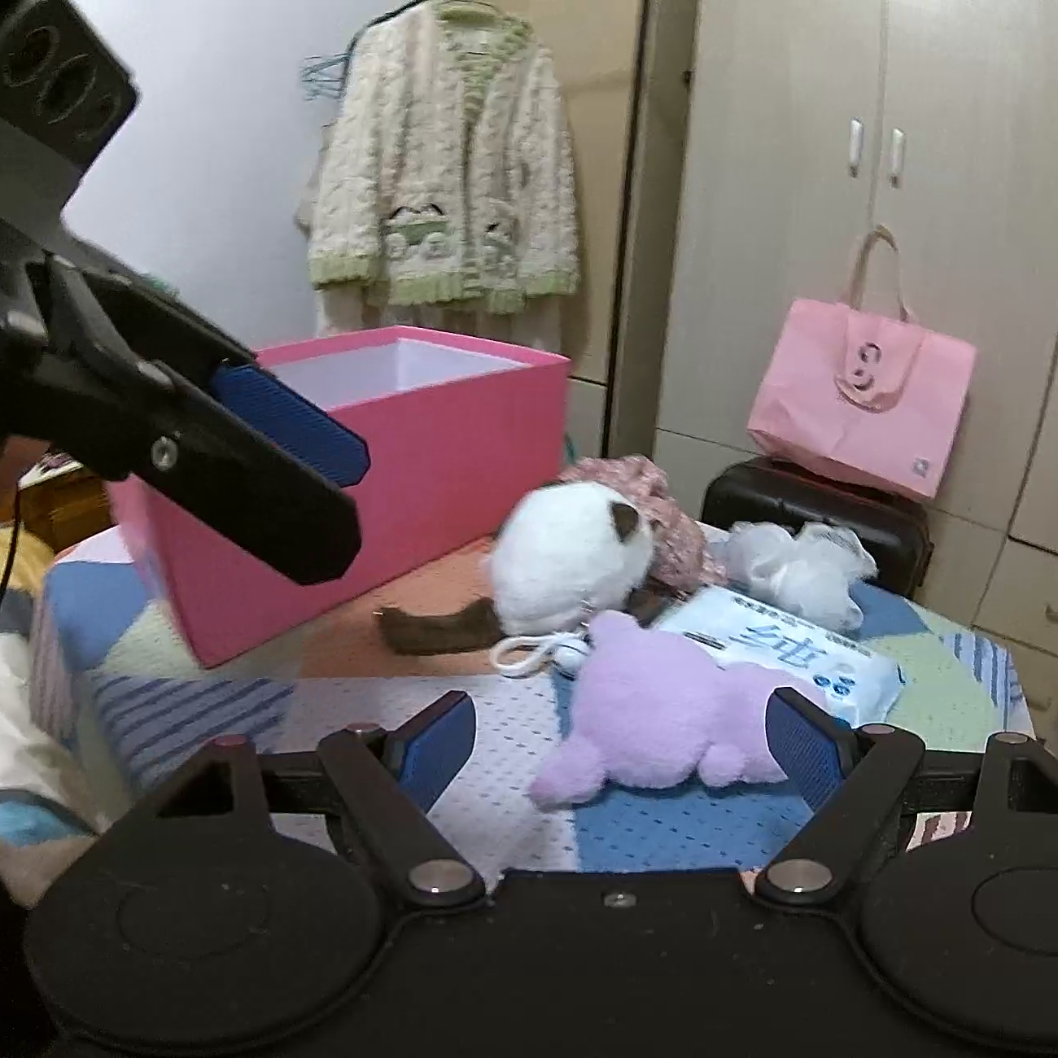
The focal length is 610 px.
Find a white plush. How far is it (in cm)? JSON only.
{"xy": [561, 560], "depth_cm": 28.2}
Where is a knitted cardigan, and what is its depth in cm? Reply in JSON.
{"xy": [444, 196], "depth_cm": 93.8}
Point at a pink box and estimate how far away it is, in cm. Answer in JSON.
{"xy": [457, 420], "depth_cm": 34.0}
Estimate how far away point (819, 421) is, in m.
0.884
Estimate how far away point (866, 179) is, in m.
0.801
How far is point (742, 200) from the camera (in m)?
0.925
